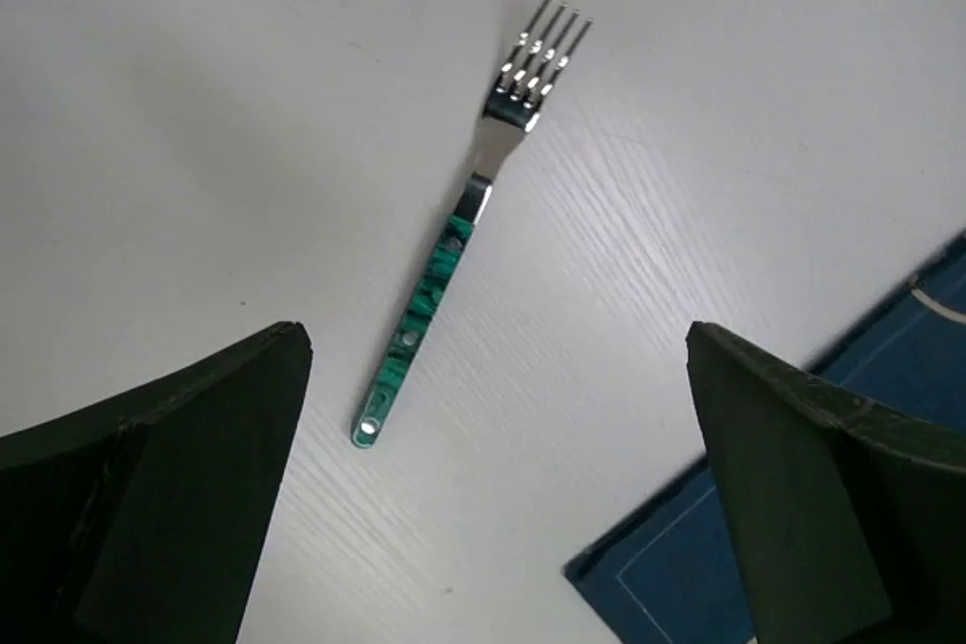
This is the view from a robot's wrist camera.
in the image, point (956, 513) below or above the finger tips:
below
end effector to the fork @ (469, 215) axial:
11 cm
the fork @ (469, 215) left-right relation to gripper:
left
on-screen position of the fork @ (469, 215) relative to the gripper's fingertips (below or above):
above
